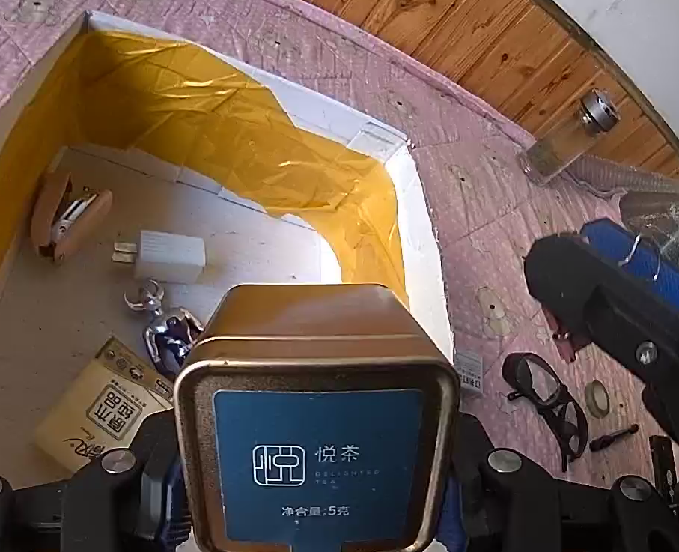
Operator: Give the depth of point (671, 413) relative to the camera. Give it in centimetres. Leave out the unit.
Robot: 7.5
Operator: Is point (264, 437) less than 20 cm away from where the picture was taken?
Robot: Yes
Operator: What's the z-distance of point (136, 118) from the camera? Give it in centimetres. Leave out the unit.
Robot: 27.1
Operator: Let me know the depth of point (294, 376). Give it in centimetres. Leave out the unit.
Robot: 7.1
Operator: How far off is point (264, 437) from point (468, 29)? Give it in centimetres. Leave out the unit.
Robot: 68.4
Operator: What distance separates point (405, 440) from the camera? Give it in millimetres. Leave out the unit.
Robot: 74
